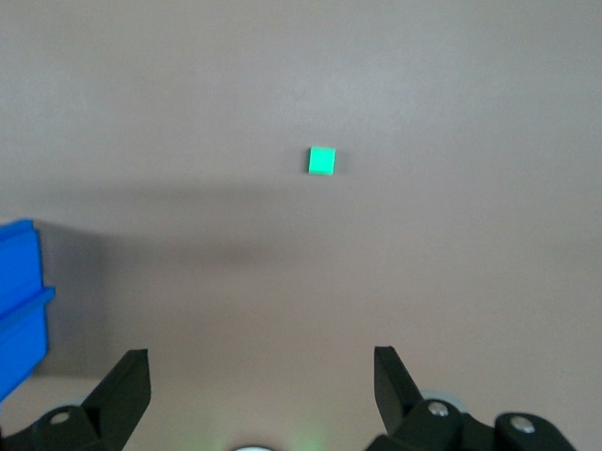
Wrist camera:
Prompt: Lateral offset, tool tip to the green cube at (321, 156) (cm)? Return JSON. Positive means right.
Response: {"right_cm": 6}

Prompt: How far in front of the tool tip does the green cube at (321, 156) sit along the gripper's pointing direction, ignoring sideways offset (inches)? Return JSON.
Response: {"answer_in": 16}

